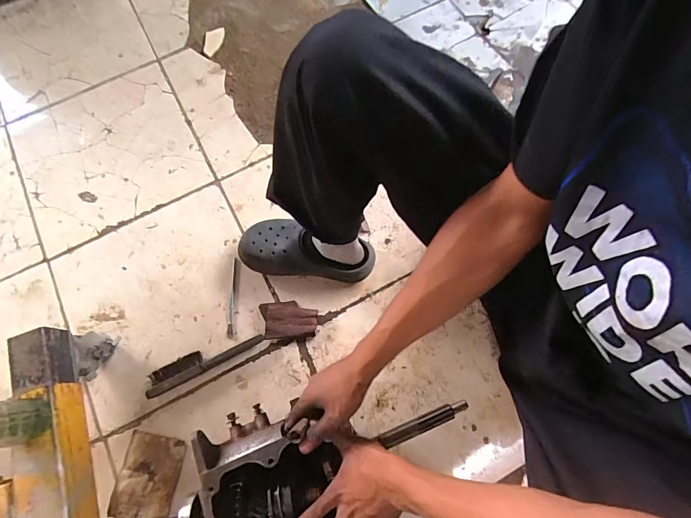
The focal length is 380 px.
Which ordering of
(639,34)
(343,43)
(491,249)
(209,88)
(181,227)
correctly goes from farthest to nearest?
1. (209,88)
2. (181,227)
3. (491,249)
4. (343,43)
5. (639,34)

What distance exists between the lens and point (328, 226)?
0.58 m

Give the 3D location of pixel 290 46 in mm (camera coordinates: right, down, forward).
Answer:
(-147, -568, 1027)

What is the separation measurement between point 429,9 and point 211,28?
0.58 metres

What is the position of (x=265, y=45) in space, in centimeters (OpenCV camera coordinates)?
(-21.1, -56.6, 102.0)

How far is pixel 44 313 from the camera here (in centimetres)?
80.9

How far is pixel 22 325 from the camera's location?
31.46 inches

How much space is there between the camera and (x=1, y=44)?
40.14 inches

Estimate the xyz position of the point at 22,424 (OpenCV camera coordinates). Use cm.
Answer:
(-44.8, 23.0, 53.3)

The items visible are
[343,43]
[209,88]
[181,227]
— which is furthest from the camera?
[209,88]

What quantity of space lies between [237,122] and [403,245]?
500 millimetres

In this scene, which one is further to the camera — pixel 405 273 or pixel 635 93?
pixel 405 273

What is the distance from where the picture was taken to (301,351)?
763 mm

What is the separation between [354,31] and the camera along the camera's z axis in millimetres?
329

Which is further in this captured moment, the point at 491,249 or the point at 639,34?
the point at 491,249

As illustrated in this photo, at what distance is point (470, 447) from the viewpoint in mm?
710

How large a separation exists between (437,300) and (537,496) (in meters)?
0.19

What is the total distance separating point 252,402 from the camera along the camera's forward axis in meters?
0.74

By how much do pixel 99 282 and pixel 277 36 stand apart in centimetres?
75.6

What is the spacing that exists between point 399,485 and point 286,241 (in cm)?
47.2

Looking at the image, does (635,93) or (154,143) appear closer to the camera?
(635,93)

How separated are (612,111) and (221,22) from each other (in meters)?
1.09

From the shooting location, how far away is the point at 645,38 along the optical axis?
0.659 ft
